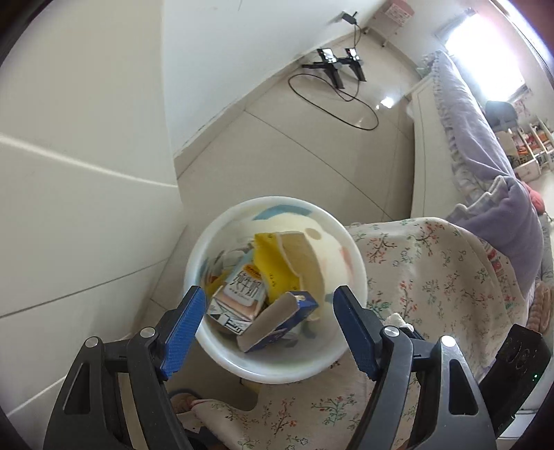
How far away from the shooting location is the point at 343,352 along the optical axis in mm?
191

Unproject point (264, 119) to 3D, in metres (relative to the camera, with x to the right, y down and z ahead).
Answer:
(-0.022, -0.373, 0.628)

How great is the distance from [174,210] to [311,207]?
0.23 metres

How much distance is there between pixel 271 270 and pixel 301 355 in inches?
4.24

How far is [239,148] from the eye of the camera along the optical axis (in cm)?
57.6

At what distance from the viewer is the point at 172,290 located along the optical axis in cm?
43.6

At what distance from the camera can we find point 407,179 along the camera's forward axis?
0.81 meters

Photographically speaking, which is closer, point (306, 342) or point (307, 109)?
point (306, 342)

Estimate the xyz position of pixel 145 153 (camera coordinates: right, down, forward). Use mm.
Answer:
(-109, -69, 152)

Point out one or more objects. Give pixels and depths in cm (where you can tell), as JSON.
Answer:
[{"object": "white trash bin", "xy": [222, 357], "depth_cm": 16.5}, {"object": "white cabinet", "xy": [87, 208]}, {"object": "slipper", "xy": [184, 402], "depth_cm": 34.4}, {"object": "milk carton", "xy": [239, 294], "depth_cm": 22.2}, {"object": "blue box", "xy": [277, 325], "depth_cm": 20.7}]

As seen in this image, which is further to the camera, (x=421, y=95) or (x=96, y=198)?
(x=421, y=95)

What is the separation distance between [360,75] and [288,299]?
4.187 feet

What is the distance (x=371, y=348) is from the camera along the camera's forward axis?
6.6cm

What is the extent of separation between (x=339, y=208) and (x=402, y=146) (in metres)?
0.63

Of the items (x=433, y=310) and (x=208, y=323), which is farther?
(x=433, y=310)

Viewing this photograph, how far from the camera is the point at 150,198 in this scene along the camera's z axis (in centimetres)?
21.0

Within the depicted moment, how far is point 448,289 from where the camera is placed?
27.0 centimetres

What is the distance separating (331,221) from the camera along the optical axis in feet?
0.75
